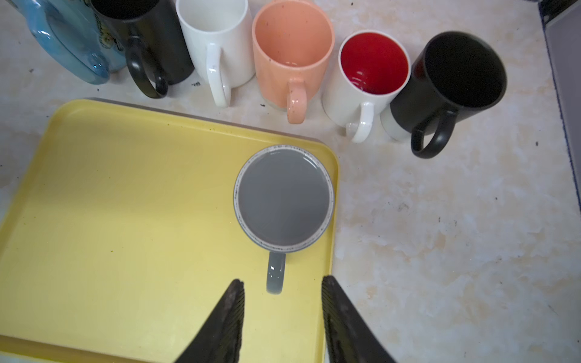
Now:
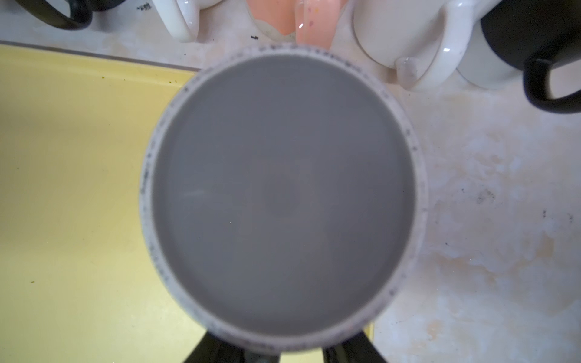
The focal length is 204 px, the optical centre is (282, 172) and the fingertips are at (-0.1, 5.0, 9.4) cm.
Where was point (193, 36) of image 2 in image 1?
[227, 104]
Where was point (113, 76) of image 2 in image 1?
[175, 124]
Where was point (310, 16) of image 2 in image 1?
[293, 109]
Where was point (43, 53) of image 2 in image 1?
[133, 108]
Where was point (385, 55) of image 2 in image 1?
[339, 120]
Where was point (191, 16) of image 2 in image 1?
[228, 95]
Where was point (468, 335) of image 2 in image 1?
[393, 296]
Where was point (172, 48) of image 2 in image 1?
[212, 109]
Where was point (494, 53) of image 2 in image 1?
[398, 124]
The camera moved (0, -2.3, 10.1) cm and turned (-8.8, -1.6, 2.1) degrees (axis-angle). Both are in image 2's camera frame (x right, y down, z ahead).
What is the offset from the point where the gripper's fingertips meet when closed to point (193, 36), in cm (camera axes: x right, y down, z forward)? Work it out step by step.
Match in image 1: (227, 104)
Lens distortion: small
Corrected for the turn = (227, 104) rotated by (8.8, 1.6, -2.1) degrees = (226, 70)
Disparity in y = 70 - 36 = 34 px
Pixels from centre = 70 - 172 = -102 px
Depth = (focal length * move down - pixels from centre * move ahead) / disparity = (204 * (-2.3) - (-102) * 10.1) / 34 = (-469.2 - (-1030.2)) / 34 = 561 / 34 = 16.5 cm
Right of the camera: about -7.2 cm
Down from the camera: about -10.3 cm
From the fingertips = (right, down, depth) - fingertips = (-7.2, -10.3, 16.5) - (-0.1, 5.0, 9.4) = (-7.1, -15.3, 7.1) cm
Between the fingers? no
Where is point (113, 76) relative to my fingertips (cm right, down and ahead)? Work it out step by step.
Match in image 1: (175, 124)
Lens distortion: small
Corrected for the turn = (175, 124) rotated by (8.8, 1.6, -2.1) degrees = (175, 94)
Disparity in x = 175 - 113 = 62 px
Pixels from centre = 175 - 282 = -107 px
Depth = (focal length * move right - pixels from centre * move ahead) / disparity = (204 * 0 - (-107) * 10.1) / 62 = (0 - (-1080.7)) / 62 = 1080.7 / 62 = 17.4 cm
Right of the camera: about -14.4 cm
Down from the camera: about -7.6 cm
From the fingertips = (right, down, depth) - fingertips = (-14.4, -7.6, 17.4) - (-0.1, 5.0, 9.4) = (-14.3, -12.6, 8.0) cm
Between the fingers? no
